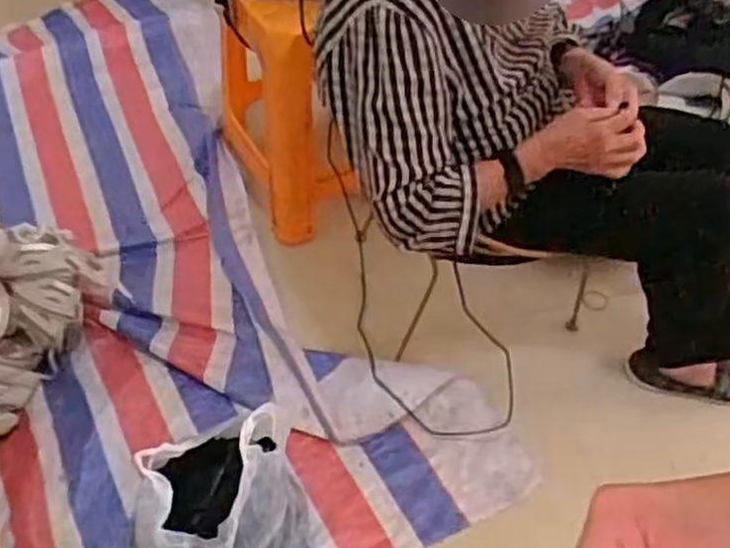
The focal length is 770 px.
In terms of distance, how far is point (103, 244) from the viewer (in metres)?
1.60

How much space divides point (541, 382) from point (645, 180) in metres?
0.48

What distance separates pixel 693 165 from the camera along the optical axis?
1133mm

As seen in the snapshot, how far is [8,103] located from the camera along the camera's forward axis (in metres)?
1.90

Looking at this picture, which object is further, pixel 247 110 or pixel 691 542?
pixel 247 110

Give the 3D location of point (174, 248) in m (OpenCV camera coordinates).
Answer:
(-0.409, -0.056, 1.630)

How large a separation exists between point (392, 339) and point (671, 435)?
530 millimetres

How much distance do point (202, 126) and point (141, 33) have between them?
0.53m

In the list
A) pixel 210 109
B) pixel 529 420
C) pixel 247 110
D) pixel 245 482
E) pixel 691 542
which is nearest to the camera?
pixel 691 542

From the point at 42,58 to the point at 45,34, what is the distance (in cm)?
20.7

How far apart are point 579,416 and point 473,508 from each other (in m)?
0.29

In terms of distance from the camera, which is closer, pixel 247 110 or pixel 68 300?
pixel 68 300

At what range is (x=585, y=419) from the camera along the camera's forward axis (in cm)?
143.2

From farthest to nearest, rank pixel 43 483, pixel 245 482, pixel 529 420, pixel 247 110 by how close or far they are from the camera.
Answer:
pixel 247 110, pixel 529 420, pixel 43 483, pixel 245 482

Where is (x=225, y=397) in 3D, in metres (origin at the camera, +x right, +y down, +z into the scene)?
(-0.256, 0.222, 1.403)

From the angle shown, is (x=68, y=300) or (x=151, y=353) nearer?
(x=68, y=300)

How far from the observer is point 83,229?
1.64m

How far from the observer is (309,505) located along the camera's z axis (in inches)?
48.77

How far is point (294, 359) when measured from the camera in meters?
1.43

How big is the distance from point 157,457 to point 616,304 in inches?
37.40

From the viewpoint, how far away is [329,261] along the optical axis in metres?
1.66

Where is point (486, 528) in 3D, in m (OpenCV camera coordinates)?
(0.190, 0.402, 1.255)

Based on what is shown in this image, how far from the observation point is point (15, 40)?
7.016ft
